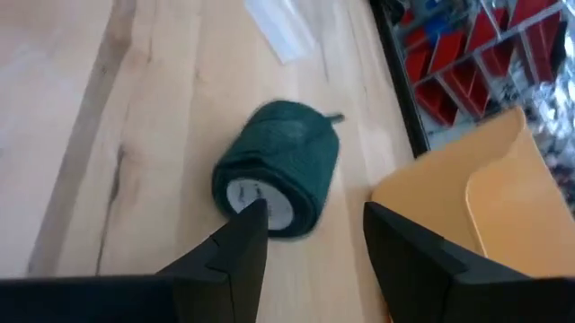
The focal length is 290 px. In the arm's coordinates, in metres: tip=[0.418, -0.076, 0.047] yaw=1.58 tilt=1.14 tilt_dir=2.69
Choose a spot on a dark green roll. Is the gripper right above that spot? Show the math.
Dark green roll: pixel (273, 183)
Going straight down, the gripper lands at: (237, 243)
Error right in the image ≈ -0.010 m, after correcting for the viewing angle (in raw pixels, the point is right of the landing spot)
Error up in the image ≈ 0.014 m
Image right, in the arm's axes = (cos(yaw), sin(yaw)) = (cos(1.58), sin(1.58)) = (-0.009, 1.000)
Image up, in the arm's axes = (-sin(yaw), cos(yaw)) = (-1.000, -0.009)
Move = error right * image right + error up * image up = -0.010 * (-0.009, 1.000) + 0.014 * (-1.000, -0.009) = (-0.014, -0.010) m
New position = tip + move = (0.418, -0.076) + (-0.014, -0.010) = (0.404, -0.086) m
Length of the move = sqrt((-0.014)^2 + (-0.010)^2) = 0.017 m
Lined up (within 0.02 m)? 0.017 < 0.02, so yes
